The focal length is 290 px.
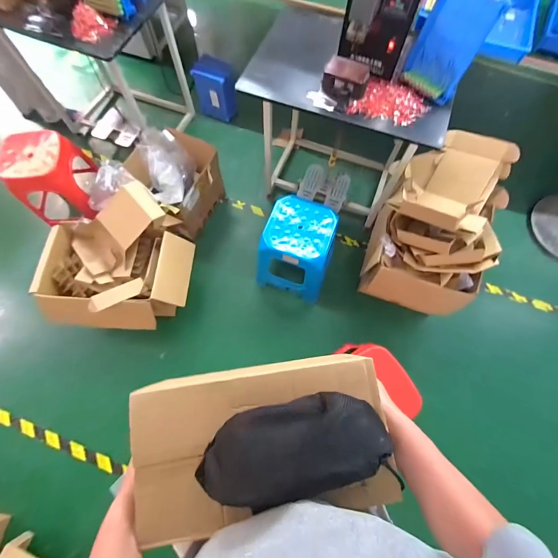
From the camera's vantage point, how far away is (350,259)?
1.708m

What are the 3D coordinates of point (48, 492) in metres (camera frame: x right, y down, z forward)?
(-0.996, 0.920, 1.271)

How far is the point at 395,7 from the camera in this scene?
3.101 ft

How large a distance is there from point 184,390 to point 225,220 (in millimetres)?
1376

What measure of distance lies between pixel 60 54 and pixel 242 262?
5.857 feet

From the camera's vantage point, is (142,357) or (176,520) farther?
(142,357)

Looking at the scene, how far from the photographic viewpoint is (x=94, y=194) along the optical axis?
1.493 m

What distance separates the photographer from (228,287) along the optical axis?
5.797 ft

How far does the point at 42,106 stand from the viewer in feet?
6.343

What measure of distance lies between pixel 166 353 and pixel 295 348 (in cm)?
73.8

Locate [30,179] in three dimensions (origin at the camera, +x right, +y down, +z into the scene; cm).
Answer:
(-110.2, -44.0, 131.0)

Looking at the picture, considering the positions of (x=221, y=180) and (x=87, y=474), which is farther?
(x=221, y=180)

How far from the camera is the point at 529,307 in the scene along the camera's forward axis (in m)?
1.674

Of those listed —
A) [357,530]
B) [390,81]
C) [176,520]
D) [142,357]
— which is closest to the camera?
[357,530]

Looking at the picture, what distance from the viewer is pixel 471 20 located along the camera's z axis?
3.063 ft

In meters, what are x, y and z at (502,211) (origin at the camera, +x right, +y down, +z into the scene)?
(1.447, -0.434, 1.906)

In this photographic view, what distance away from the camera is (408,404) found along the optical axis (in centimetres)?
102.3

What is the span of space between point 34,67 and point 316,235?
2135 mm

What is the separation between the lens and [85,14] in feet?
3.967

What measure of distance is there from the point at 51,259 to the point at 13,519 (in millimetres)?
1091

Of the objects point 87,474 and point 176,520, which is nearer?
point 176,520

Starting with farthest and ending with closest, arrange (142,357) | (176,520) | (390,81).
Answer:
(142,357) → (390,81) → (176,520)

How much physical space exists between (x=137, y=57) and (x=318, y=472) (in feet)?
8.233
